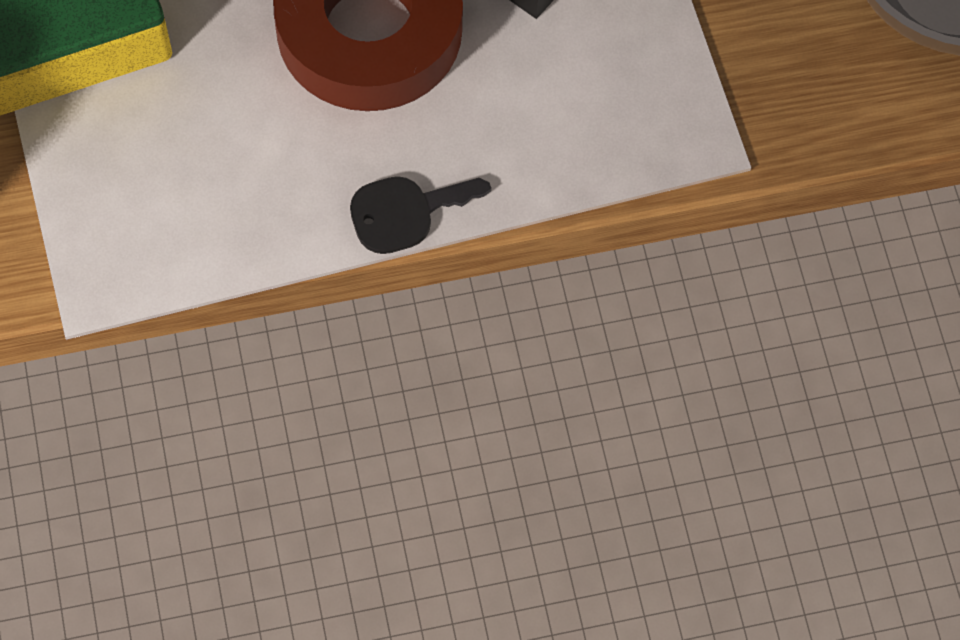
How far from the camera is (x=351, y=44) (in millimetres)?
801

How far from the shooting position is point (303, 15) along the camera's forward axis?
806mm

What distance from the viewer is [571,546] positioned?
1544mm

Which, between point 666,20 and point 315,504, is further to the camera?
point 315,504

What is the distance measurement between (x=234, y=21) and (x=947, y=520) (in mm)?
876

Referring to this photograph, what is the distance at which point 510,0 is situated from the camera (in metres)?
0.831

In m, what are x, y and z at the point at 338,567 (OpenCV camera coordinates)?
(-0.097, 0.170, 1.535)

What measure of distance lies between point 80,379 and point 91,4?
0.822 m

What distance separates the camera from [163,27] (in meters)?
0.797

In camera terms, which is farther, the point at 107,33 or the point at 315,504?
the point at 315,504

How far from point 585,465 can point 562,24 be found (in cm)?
76.9

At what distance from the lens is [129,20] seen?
78.8 cm

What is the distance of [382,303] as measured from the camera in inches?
63.38

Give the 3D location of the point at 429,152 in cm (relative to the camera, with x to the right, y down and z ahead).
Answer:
(-1.8, -6.0, 80.7)

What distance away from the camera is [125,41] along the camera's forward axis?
79.4 cm

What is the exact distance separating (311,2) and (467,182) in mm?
87

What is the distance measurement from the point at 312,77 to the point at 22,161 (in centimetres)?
10.9

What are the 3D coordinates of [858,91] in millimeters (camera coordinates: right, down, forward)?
(139, -84, 822)

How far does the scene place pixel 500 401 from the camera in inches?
62.32

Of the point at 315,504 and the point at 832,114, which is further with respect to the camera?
the point at 315,504

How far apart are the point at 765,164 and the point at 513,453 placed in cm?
77.7
